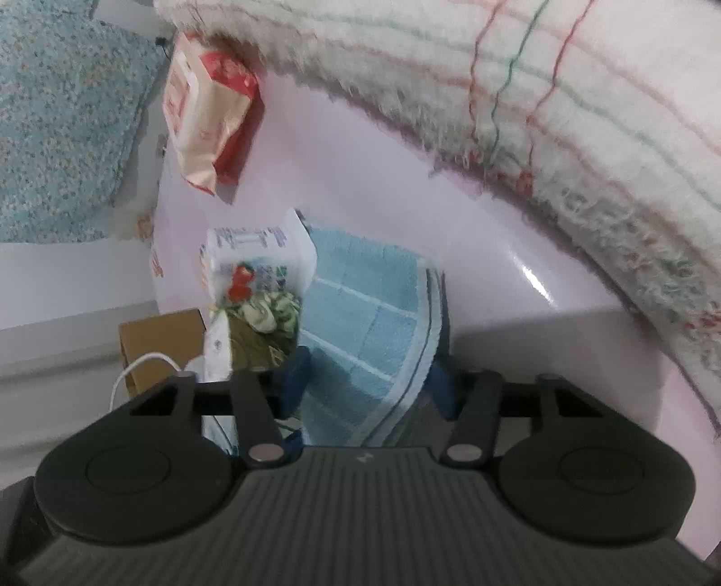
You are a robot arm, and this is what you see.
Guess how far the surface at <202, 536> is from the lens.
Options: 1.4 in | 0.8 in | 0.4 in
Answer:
1.4 in
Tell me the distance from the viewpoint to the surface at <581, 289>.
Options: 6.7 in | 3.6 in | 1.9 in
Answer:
3.6 in
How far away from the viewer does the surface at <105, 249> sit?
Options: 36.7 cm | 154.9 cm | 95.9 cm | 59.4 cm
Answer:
154.9 cm
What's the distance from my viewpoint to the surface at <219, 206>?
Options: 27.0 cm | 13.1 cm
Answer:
27.0 cm
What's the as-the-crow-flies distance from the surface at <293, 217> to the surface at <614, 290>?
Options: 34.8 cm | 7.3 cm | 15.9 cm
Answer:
15.9 cm
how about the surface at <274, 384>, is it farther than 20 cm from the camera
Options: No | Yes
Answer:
No
